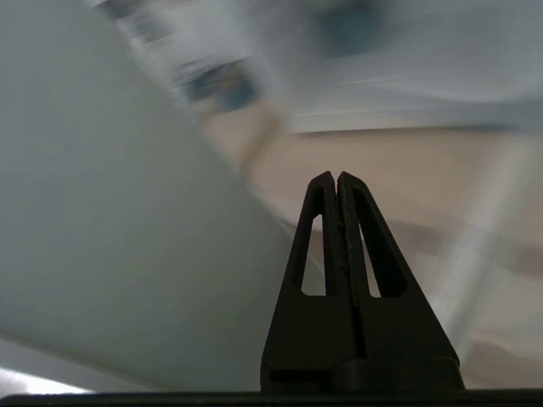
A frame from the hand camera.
Depth-wise, which is further back, the point at 282,42 or the point at 494,211?
=> point at 282,42
Determine the distance from the point at 494,211 to the point at 282,42. In centimetres, please.
=> 39.2
Identify whichever of the point at 512,284 and the point at 272,73 lies farther from the camera.
=> point at 272,73
distance from camera to the point at 246,156? In centimetres, please.
=> 69.9
